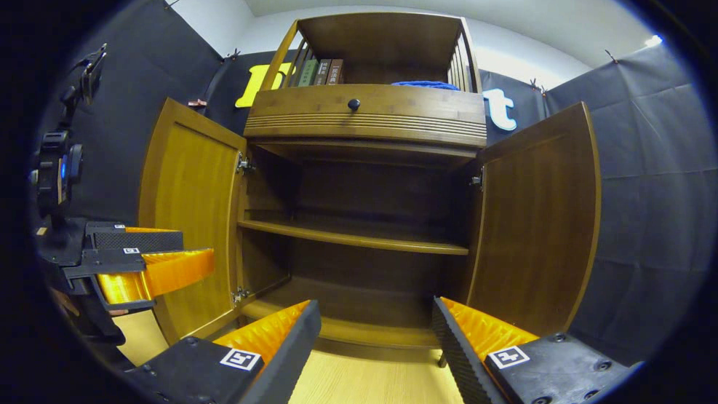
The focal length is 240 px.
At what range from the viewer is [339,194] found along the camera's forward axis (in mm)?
785

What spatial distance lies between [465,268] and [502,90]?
3.889 ft

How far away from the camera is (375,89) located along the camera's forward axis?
1.530ft

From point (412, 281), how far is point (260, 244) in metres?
0.536

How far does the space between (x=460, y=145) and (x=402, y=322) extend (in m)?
0.564

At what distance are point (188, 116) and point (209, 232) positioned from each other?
0.878 feet

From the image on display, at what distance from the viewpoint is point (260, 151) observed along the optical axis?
0.568 m

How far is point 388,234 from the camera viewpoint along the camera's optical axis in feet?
1.945

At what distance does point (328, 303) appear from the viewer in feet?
2.213

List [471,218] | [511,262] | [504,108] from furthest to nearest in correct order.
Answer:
[504,108] > [471,218] > [511,262]

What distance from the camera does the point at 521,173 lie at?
283mm

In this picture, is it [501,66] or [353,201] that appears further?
[501,66]

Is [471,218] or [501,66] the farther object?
[501,66]

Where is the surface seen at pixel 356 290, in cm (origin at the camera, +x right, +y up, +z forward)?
(-1.4, -36.8, 79.7)

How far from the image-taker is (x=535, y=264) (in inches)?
8.91

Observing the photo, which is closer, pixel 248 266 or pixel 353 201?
pixel 248 266

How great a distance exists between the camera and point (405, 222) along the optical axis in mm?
752

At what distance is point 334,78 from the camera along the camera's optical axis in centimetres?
73.6

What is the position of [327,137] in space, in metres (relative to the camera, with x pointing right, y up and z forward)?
(-0.068, 0.155, 0.481)

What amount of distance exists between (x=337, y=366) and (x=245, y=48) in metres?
1.773

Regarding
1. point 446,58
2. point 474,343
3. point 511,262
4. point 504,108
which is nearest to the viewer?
point 474,343

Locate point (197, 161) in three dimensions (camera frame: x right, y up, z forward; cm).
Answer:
(-30.4, 8.4, 35.5)

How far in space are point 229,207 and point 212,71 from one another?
3.568ft
